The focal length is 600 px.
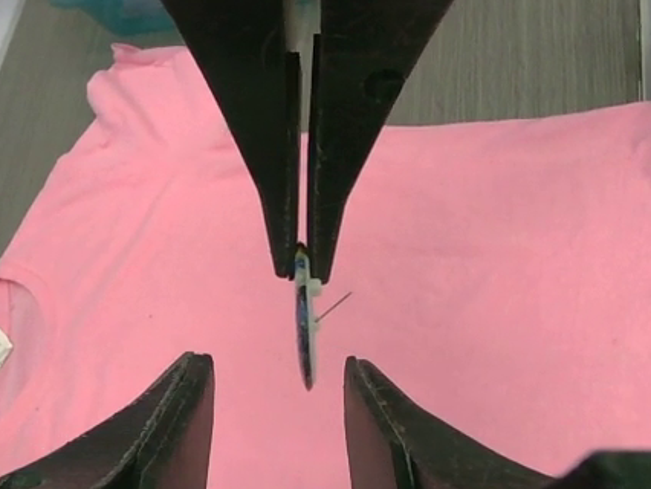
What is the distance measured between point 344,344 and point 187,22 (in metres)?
0.370

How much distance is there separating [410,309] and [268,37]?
36.0 cm

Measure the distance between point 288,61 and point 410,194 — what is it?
14.87 inches

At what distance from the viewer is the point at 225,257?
521 mm

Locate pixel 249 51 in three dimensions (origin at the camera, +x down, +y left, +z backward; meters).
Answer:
(-0.036, 0.014, -0.113)

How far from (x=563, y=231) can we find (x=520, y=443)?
155 mm

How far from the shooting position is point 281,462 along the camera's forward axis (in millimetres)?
430

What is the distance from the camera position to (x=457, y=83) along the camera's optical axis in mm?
526

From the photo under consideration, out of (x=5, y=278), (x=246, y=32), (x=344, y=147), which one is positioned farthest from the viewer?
(x=5, y=278)

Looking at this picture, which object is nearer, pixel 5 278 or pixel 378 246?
pixel 378 246

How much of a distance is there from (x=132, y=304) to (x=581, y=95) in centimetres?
41.2

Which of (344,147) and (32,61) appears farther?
(32,61)

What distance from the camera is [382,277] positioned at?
468 millimetres

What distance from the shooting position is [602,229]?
0.433 meters

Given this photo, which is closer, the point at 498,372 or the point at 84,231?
the point at 498,372

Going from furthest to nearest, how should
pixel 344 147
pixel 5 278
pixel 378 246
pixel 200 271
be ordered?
pixel 5 278
pixel 200 271
pixel 378 246
pixel 344 147

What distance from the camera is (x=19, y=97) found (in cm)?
71.6

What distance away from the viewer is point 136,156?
60.4cm

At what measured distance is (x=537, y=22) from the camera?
20.74 inches

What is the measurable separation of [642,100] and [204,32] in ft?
1.476

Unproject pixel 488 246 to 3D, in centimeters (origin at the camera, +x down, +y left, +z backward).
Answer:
(0.2, -12.0, -45.3)

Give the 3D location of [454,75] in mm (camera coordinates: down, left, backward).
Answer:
(-143, -109, -530)

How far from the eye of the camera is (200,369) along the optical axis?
0.130 metres
